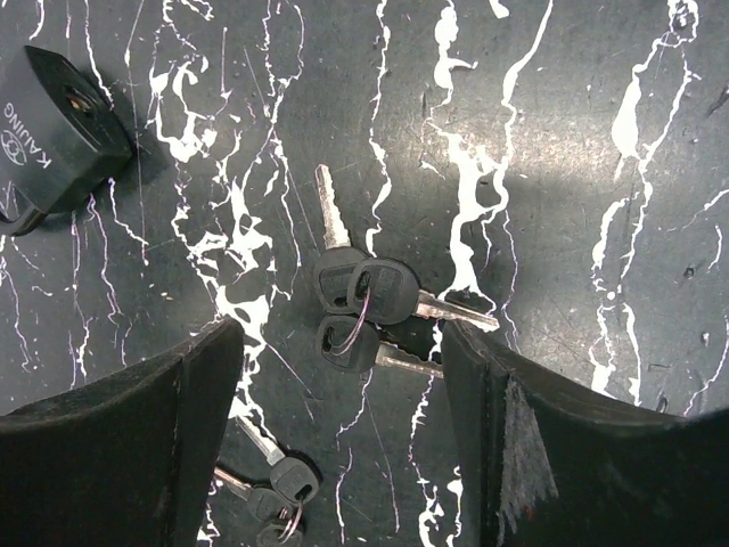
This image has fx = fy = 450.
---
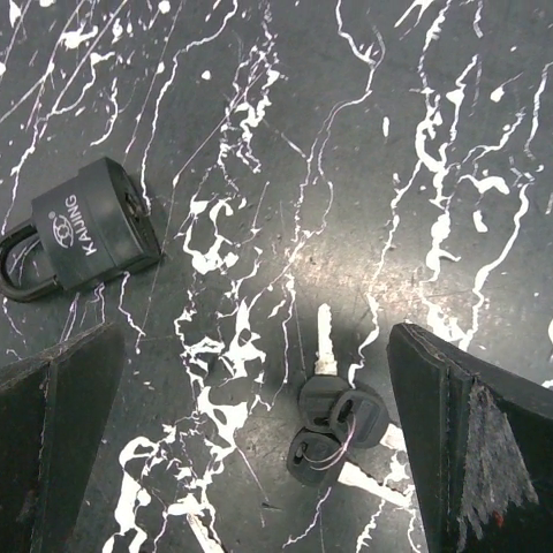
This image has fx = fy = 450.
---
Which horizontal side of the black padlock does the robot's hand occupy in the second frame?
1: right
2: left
1: right
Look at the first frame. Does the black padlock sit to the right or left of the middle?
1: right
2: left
2: left
